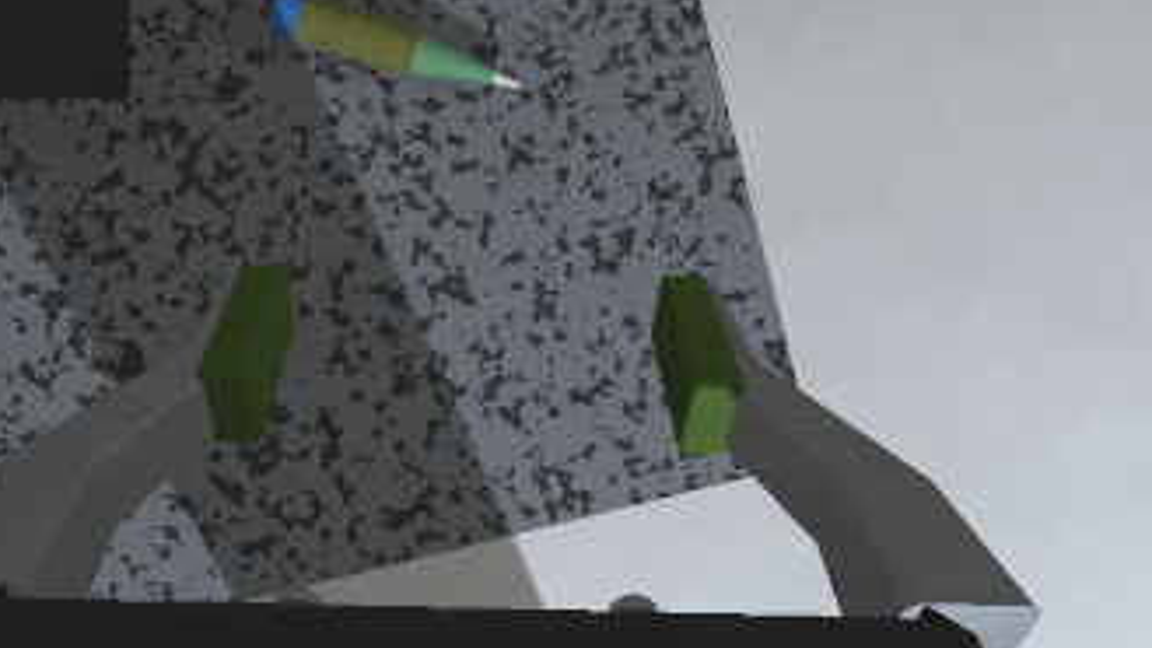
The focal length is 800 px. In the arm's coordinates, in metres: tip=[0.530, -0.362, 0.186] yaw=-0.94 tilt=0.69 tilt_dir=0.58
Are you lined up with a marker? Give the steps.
Marker: pixel (372, 40)
Spot straight below the gripper: (458, 307)
Gap right in the image: about -0.032 m
Gap up in the image: about 0.087 m
Image right, in the arm's axes = (cos(yaw), sin(yaw)) = (cos(-0.94), sin(-0.94)) = (0.590, -0.808)
Image up, in the arm's axes = (-sin(yaw), cos(yaw)) = (0.808, 0.590)
Move = gap right * image right + gap up * image up = -0.032 * (0.590, -0.808) + 0.087 * (0.808, 0.590) = (0.051, 0.077) m
New position = tip + move = (0.530, -0.362) + (0.051, 0.077) = (0.581, -0.285) m
Length of the move = sqrt(0.051^2 + 0.077^2) = 0.092 m
Lined up (within 0.02 m)? 0.092 >= 0.02, so no
